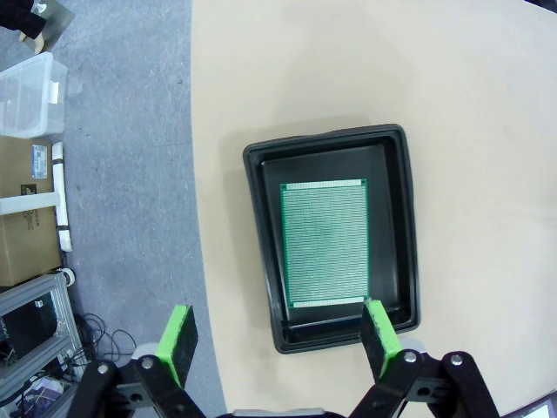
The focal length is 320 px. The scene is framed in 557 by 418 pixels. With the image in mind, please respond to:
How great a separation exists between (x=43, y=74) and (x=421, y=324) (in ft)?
4.90

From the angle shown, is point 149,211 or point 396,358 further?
point 149,211

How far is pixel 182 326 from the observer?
0.402ft

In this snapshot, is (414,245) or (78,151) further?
(78,151)

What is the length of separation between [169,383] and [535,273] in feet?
1.33

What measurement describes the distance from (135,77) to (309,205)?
117.7 centimetres

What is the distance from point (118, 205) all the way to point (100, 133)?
0.32 m

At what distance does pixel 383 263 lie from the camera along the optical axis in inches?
11.38

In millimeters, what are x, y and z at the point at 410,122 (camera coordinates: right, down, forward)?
(126, -87, 274)

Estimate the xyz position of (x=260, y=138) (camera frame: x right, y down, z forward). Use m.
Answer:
(-0.017, -0.068, 0.279)

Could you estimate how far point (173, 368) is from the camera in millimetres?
103

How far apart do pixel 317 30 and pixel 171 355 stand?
290 mm

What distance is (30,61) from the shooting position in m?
0.93

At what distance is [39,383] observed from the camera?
1184 millimetres

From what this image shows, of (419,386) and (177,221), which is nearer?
(419,386)

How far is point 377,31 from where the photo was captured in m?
0.26

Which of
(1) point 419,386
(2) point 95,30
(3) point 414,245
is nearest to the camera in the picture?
(1) point 419,386

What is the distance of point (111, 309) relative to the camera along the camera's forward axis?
1250mm

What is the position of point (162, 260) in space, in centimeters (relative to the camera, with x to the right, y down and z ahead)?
(-47.4, 19.4, 120.8)

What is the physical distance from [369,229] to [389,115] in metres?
0.11

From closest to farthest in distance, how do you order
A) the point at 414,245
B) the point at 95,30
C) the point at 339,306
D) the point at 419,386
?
1. the point at 419,386
2. the point at 414,245
3. the point at 339,306
4. the point at 95,30

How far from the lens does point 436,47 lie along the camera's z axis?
0.26 m

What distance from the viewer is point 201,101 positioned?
276 mm
